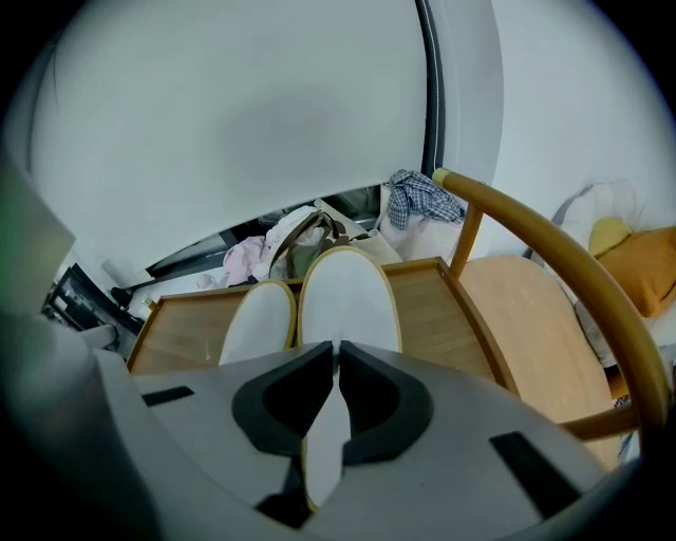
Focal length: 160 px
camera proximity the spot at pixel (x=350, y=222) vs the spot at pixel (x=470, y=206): spot at pixel (x=470, y=206)
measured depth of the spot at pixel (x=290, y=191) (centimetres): 54.0
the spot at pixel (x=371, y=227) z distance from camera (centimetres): 73.2
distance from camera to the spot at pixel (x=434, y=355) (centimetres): 14.2
